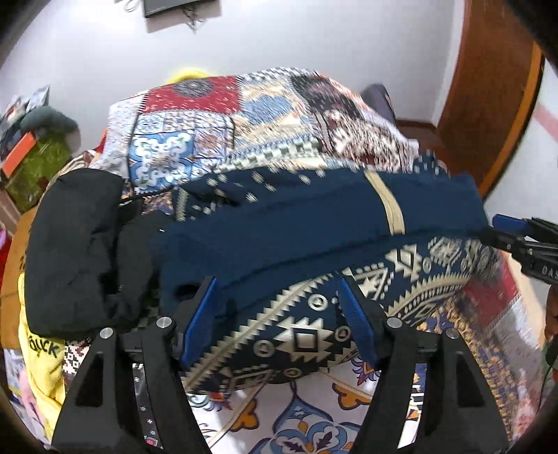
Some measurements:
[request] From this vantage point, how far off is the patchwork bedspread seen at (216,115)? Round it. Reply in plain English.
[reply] From the viewpoint of this photo, the patchwork bedspread seen at (216,115) is 42 centimeters away.
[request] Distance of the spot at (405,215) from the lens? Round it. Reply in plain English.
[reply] The depth of the spot at (405,215) is 16 centimeters.
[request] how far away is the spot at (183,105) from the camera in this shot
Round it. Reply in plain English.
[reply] The z-distance from the camera to the spot at (183,105) is 39 centimeters.
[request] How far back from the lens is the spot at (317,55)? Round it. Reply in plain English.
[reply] Relative to the camera, the spot at (317,55) sits at a depth of 98 centimeters.
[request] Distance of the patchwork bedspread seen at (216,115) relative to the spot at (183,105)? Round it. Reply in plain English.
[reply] The segment joining the spot at (183,105) and the patchwork bedspread seen at (216,115) has a length of 8 centimeters.
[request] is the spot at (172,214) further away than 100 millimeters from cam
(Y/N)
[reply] Y.
